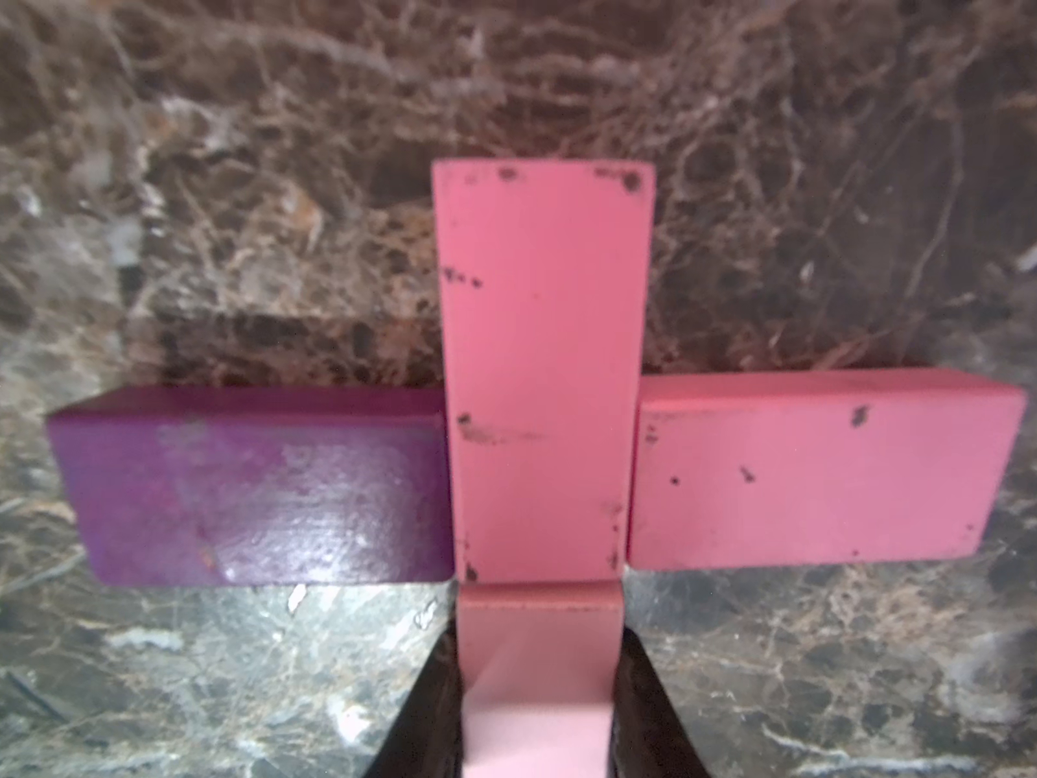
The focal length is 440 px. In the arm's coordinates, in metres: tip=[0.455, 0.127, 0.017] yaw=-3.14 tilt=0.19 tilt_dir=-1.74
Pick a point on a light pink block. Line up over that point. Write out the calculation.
Light pink block: pixel (537, 701)
Where the gripper would land: (534, 648)
Gap right in the picture ≈ 0.000 m
Gap up in the picture ≈ 0.002 m
Picture right, in the arm's axes = (cos(yaw), sin(yaw)) = (cos(-3.14), sin(-3.14)) = (-1.000, -0.002)
Picture up, in the arm's axes = (-sin(yaw), cos(yaw)) = (0.002, -1.000)
Move = gap right × picture right + gap up × picture up = 0.000 × (-1.000, -0.002) + 0.002 × (0.002, -1.000) = (0.000, -0.002) m
New position = tip + move = (0.455, 0.127) + (0.000, -0.002) = (0.455, 0.125) m
Length of the move = √(0.000² + (-0.002)²) = 0.002 m
Lined up already (within 0.02 m)? 0.002 < 0.02, so yes
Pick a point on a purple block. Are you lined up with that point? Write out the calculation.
Purple block: pixel (252, 485)
Where the gripper would land: (534, 648)
Gap right in the picture ≈ -0.045 m
Gap up in the picture ≈ 0.044 m
Picture right, in the arm's axes = (cos(yaw), sin(yaw)) = (cos(-3.14), sin(-3.14)) = (-1.000, -0.002)
Picture up, in the arm's axes = (-sin(yaw), cos(yaw)) = (0.002, -1.000)
Move = gap right × picture right + gap up × picture up = -0.045 × (-1.000, -0.002) + 0.044 × (0.002, -1.000) = (0.045, -0.044) m
New position = tip + move = (0.455, 0.127) + (0.045, -0.044) = (0.500, 0.083) m
Length of the move = √(0.045² + (-0.044)²) = 0.063 m
Lined up (within 0.02 m)? 0.063 ≥ 0.02, so no
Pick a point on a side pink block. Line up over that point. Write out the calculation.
Side pink block: pixel (817, 472)
Where the gripper would land: (534, 648)
Gap right in the picture ≈ 0.045 m
Gap up in the picture ≈ 0.046 m
Picture right, in the arm's axes = (cos(yaw), sin(yaw)) = (cos(-3.14), sin(-3.14)) = (-1.000, -0.002)
Picture up, in the arm's axes = (-sin(yaw), cos(yaw)) = (0.002, -1.000)
Move = gap right × picture right + gap up × picture up = 0.045 × (-1.000, -0.002) + 0.046 × (0.002, -1.000) = (-0.045, -0.046) m
New position = tip + move = (0.455, 0.127) + (-0.045, -0.046) = (0.410, 0.081) m
Length of the move = √((-0.045)² + (-0.046)²) = 0.064 m
Lined up already (within 0.02 m)? 0.064 ≥ 0.02, so no
